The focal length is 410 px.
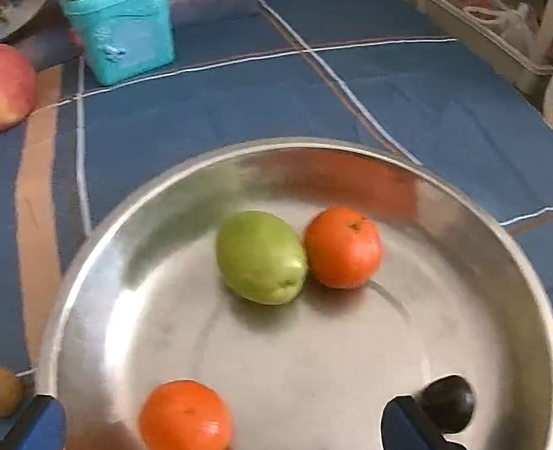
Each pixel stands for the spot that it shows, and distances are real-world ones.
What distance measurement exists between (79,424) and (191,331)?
0.070m

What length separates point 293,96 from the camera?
30.1 cm

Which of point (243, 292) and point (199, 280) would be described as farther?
point (199, 280)

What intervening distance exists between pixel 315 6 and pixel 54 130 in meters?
0.310

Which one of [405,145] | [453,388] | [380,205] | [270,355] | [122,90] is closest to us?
[453,388]

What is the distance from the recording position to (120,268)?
186 mm

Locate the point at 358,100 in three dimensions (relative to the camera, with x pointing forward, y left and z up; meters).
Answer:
(0.304, -0.064, 0.097)

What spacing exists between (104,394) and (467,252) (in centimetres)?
19.3

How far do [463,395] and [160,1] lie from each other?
1.079 feet

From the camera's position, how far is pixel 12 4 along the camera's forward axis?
28.9 cm

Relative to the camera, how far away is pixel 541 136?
304 millimetres

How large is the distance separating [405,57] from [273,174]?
0.226 m

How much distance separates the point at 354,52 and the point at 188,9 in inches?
6.54

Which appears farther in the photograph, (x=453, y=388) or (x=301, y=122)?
(x=301, y=122)

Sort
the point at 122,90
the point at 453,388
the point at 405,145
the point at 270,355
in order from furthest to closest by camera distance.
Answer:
the point at 122,90 → the point at 405,145 → the point at 270,355 → the point at 453,388

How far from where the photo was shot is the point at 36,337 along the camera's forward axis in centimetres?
18.0

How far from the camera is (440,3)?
0.464m

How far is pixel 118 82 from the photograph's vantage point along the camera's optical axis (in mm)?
315

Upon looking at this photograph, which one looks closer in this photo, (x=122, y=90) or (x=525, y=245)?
(x=525, y=245)

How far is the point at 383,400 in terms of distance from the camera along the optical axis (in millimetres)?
173

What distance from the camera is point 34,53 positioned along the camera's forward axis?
0.330 metres

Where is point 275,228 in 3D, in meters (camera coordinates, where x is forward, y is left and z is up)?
(0.187, 0.000, -0.001)

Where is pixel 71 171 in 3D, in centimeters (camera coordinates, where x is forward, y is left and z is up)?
(24.2, 13.1, 3.9)
